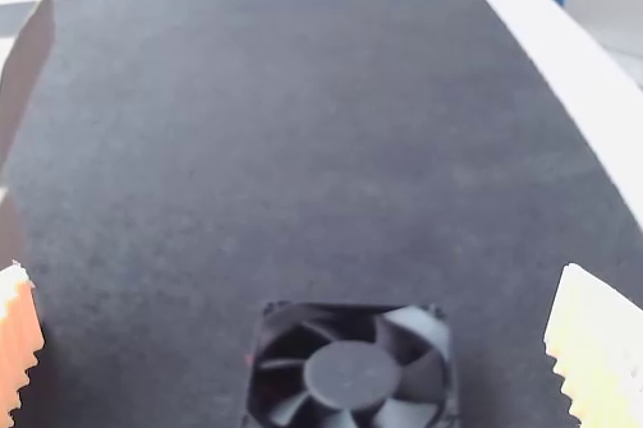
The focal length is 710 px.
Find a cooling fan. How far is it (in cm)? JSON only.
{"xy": [354, 383], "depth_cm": 30.3}
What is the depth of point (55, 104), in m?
0.635
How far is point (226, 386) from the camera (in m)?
0.342
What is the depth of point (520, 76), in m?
0.673
